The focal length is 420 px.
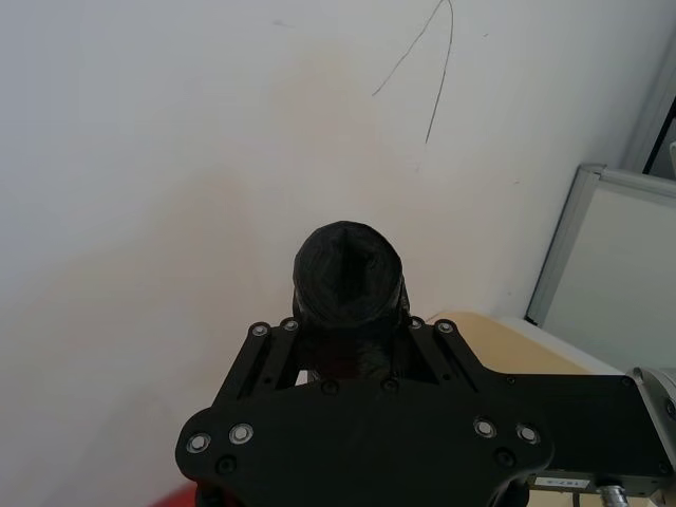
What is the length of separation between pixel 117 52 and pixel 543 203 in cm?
60.0

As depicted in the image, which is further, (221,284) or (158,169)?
(221,284)

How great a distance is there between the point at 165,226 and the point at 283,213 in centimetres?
8.1

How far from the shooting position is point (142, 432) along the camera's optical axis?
0.885 feet

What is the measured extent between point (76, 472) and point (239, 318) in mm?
131

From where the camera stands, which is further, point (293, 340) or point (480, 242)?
point (480, 242)

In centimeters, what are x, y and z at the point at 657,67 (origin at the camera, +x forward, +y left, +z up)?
(72.0, -56.0, 32.9)

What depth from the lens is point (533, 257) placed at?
2.307 feet

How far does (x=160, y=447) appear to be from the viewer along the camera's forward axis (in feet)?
0.942

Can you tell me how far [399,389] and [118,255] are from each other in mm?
160

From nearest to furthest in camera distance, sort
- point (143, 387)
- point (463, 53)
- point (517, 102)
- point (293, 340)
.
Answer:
point (293, 340) → point (143, 387) → point (463, 53) → point (517, 102)

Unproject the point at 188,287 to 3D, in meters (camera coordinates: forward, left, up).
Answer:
(0.247, 0.088, -0.019)

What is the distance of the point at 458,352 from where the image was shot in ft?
0.494

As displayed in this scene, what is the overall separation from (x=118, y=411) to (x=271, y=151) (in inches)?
7.15

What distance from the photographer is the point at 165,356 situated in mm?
254

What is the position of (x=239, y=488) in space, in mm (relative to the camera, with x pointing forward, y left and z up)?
(97, 23, -55)

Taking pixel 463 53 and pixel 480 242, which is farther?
pixel 480 242

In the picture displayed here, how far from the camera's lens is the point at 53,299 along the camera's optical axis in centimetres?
19.4

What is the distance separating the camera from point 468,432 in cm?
11.0

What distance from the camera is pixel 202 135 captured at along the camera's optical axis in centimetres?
21.5

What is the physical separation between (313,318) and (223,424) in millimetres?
53

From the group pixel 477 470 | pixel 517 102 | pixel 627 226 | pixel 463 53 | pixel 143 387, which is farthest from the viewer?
pixel 627 226

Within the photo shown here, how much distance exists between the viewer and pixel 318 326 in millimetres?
156
